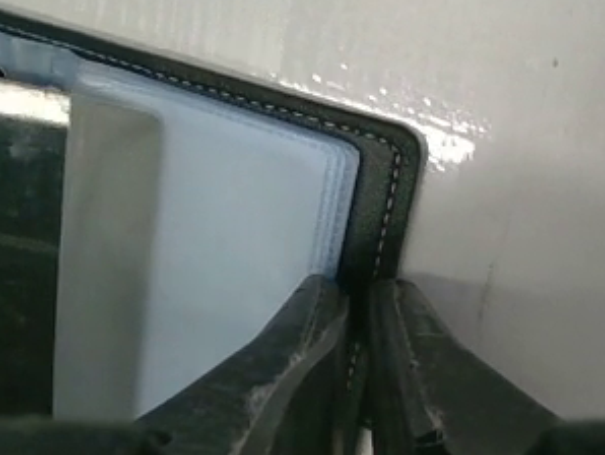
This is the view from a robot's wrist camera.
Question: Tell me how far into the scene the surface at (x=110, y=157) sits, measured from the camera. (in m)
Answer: roughly 0.162 m

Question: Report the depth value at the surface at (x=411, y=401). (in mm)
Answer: roughly 87 mm

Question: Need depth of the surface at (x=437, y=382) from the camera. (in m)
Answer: roughly 0.091 m

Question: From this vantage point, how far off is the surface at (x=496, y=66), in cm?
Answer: roughly 12.9 cm

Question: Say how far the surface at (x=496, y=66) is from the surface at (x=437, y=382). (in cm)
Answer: roughly 6.1 cm

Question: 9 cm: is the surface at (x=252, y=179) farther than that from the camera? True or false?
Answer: true

